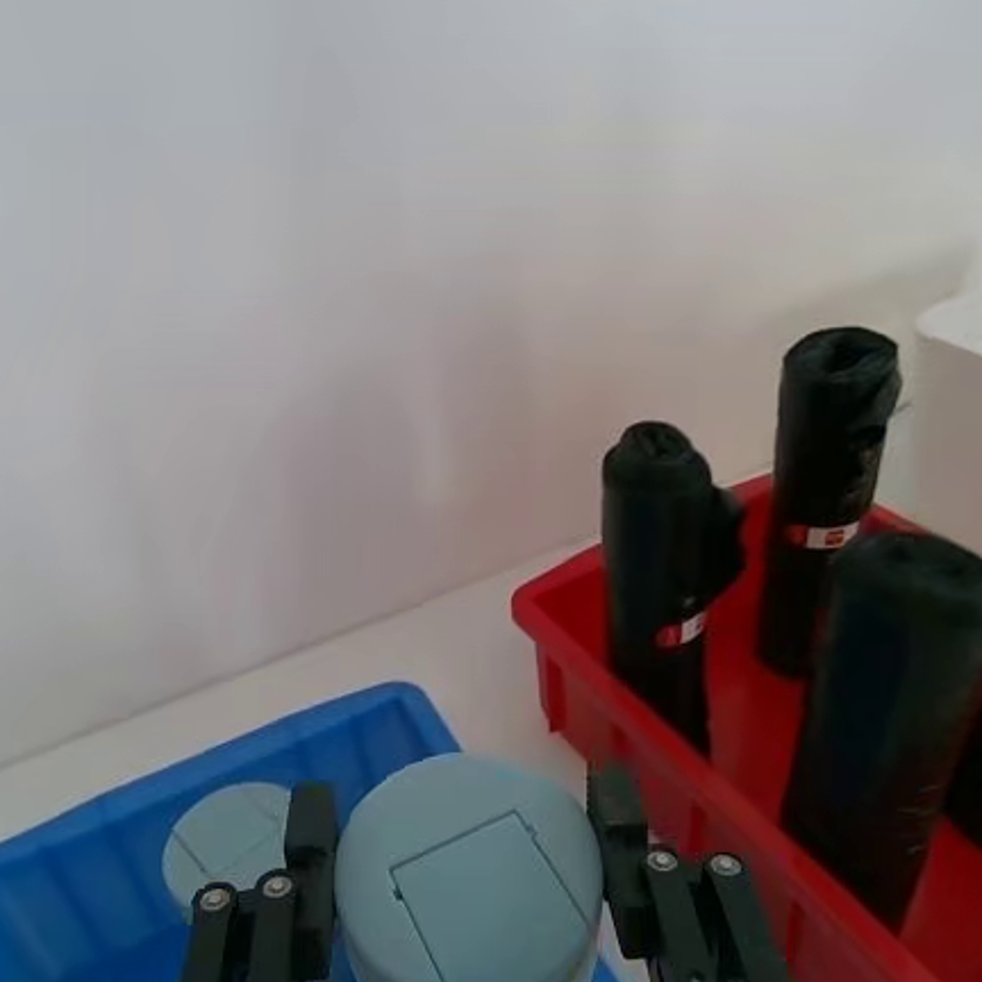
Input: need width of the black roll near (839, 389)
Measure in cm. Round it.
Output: 4
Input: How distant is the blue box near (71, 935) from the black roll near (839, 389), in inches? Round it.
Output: 14
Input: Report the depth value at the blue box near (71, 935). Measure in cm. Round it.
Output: 33
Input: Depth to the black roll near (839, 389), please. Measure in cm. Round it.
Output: 33
